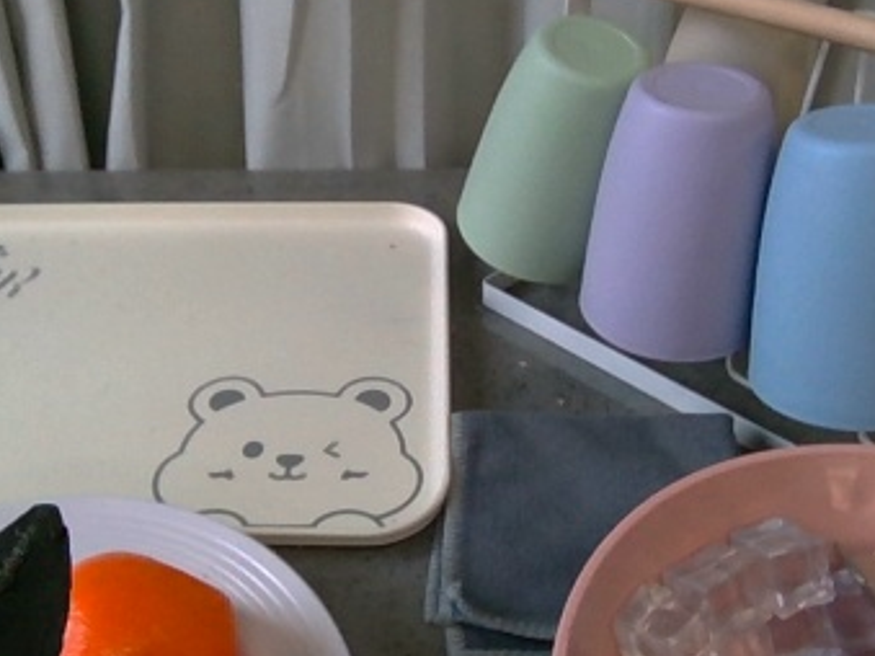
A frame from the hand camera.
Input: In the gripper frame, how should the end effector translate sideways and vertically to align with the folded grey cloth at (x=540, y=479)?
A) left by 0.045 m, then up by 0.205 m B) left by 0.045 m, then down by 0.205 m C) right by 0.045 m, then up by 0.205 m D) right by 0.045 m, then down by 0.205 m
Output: D) right by 0.045 m, then down by 0.205 m
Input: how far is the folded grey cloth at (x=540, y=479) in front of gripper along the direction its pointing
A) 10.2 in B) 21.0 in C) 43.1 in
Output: A) 10.2 in
